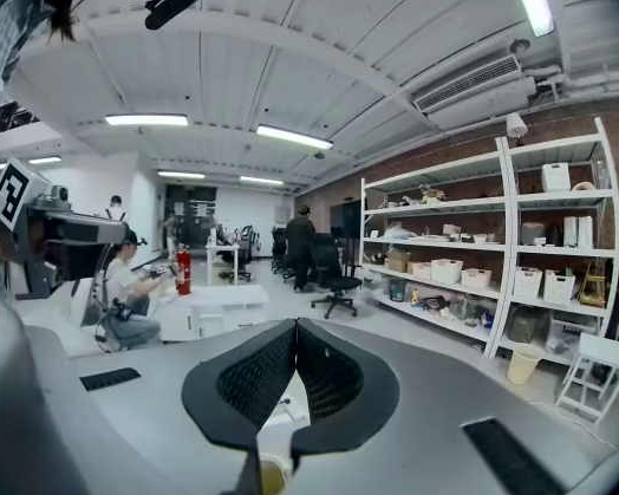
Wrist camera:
Q1. Distance of the surface at (392, 241) relative to the surface at (438, 193)? Tell me briefly.
A1. roughly 0.82 m

Q2. Distance of the surface at (180, 175) relative to the surface at (142, 253)? Tell me briefly.
A2. roughly 2.30 m

Q3. Distance of the surface at (195, 142) relative to the surface at (206, 121)? Tell me briefly.
A3. roughly 0.93 m

Q4. Please report the distance between the lens and the surface at (392, 241). Tell me briefly.
A4. Around 2.24 m.

Q5. How much further away from here is the surface at (290, 202) than the surface at (206, 121)? Answer in a sentence.
A5. My estimate is 3.51 m.

